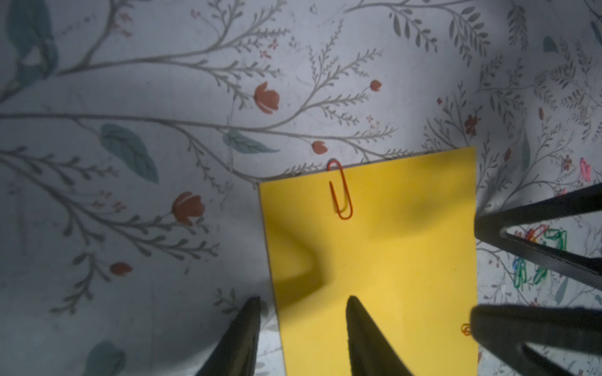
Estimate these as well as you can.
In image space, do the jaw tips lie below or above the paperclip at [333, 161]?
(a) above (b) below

(b) below

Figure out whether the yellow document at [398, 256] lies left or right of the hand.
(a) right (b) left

(a) right

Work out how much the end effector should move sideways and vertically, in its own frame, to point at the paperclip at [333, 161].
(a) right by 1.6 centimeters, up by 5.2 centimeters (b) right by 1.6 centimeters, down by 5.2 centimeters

(a) right by 1.6 centimeters, up by 5.2 centimeters

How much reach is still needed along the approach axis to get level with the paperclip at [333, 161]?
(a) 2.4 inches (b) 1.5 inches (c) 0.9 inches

(b) 1.5 inches

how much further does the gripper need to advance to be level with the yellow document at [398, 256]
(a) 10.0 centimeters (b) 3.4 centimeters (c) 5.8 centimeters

(b) 3.4 centimeters

